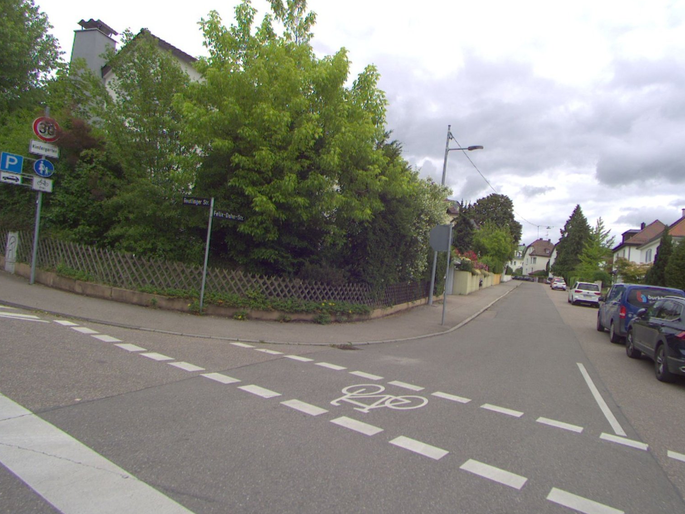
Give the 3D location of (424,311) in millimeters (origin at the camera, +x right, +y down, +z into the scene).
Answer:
(3308, 2102, 17667)

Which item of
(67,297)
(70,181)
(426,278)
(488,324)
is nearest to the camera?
(67,297)

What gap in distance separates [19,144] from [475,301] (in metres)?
21.7

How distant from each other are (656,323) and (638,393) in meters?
2.63

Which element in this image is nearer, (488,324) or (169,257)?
(169,257)

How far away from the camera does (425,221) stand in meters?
17.3

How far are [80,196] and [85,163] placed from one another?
1.21 metres

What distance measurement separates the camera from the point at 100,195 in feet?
38.9

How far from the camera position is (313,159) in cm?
1145

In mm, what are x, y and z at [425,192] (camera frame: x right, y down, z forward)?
(3211, -2372, 17008)

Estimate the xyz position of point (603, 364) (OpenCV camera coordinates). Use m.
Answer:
(5.91, 2.34, 9.61)

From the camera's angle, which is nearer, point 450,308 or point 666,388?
point 666,388

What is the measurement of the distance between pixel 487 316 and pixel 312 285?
10.1 meters

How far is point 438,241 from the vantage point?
15201 millimetres

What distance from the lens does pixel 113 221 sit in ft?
42.0

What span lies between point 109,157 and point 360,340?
8213 millimetres

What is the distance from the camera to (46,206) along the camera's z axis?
12571mm

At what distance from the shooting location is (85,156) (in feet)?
40.3

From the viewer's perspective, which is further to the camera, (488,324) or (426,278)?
(426,278)

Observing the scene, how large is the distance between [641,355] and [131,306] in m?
12.5

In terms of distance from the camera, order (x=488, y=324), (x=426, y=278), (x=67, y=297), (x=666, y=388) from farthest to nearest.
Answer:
(x=426, y=278) → (x=488, y=324) → (x=67, y=297) → (x=666, y=388)

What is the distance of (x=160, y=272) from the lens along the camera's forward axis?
11.1 m

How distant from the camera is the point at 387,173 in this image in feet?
40.0
